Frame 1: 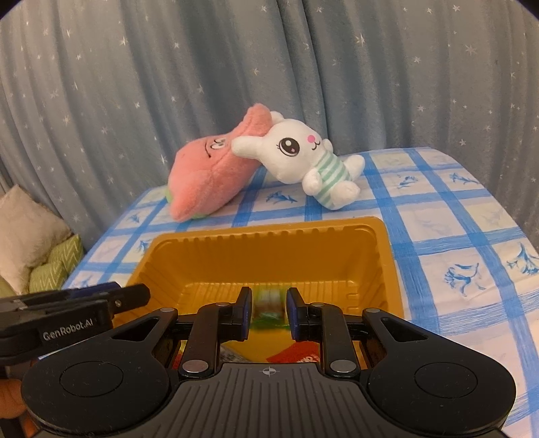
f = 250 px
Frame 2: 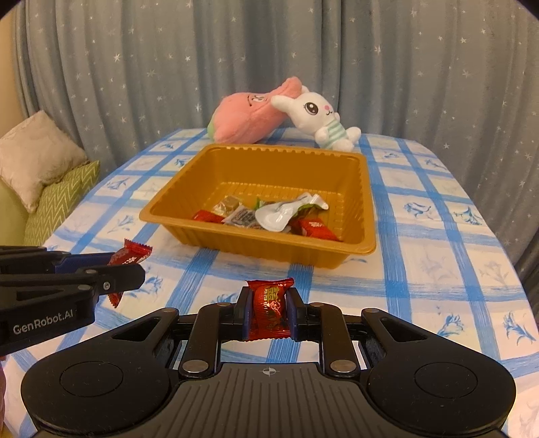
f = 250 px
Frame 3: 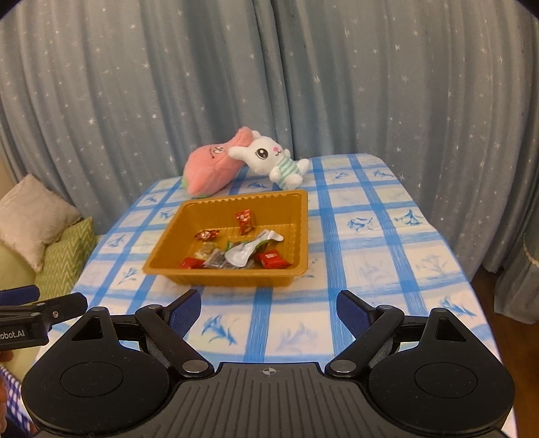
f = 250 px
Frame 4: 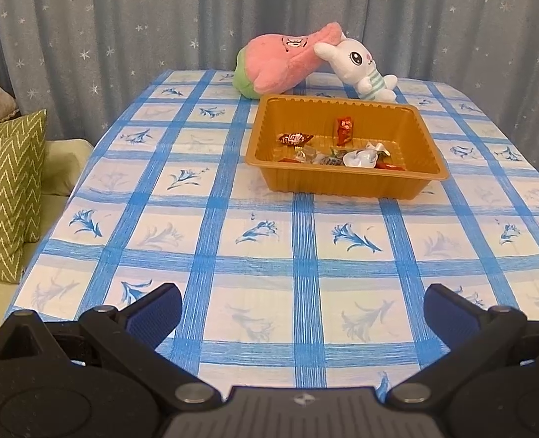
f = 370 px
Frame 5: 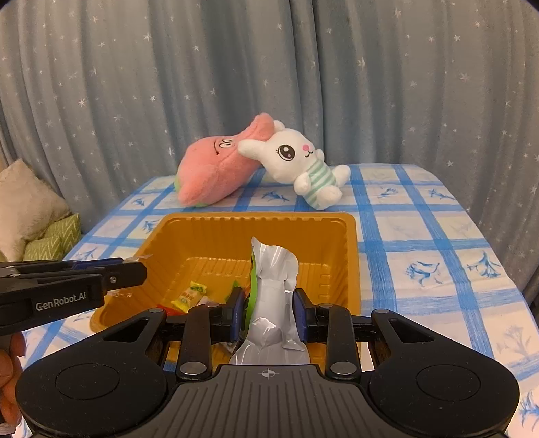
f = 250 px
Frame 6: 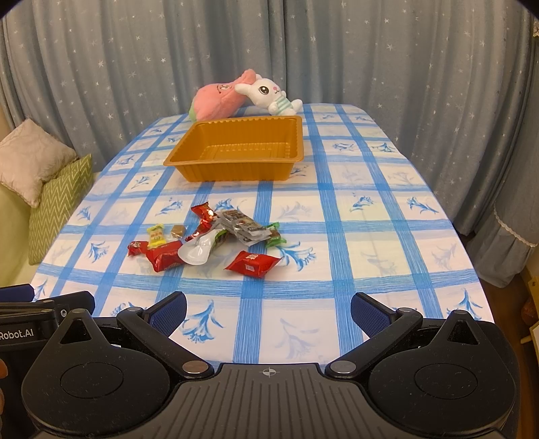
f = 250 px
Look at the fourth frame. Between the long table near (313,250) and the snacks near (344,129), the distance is 9.9 inches.
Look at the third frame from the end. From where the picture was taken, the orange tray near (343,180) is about 19.0 inches away.
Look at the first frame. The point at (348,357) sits 2.4 inches from the camera.
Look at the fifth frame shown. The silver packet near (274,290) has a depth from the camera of 5.2 inches.
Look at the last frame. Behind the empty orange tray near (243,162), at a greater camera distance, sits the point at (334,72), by 14.5 inches.
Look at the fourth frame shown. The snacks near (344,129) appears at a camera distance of 23.4 inches.
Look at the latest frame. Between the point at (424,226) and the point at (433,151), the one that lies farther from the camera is the point at (433,151).
